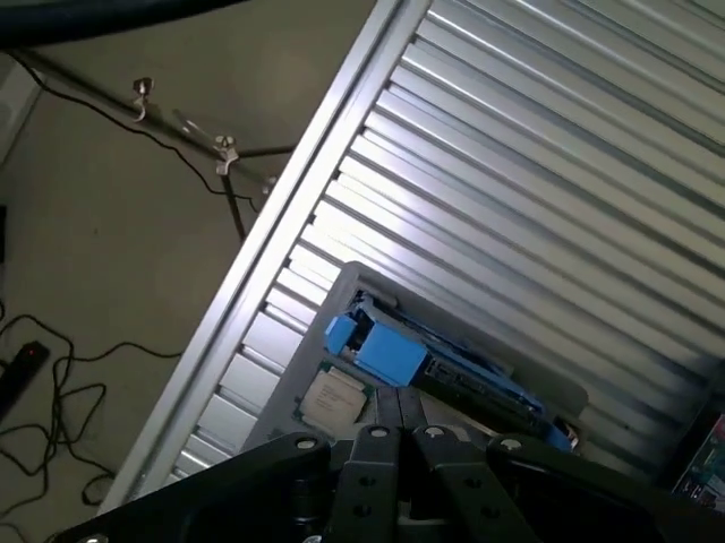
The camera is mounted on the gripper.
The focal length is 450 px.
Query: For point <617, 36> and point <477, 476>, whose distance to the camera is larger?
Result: Point <617, 36>.
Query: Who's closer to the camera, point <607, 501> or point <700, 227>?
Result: The nearer one is point <607, 501>.
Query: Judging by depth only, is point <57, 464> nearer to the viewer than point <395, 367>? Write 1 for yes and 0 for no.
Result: 0
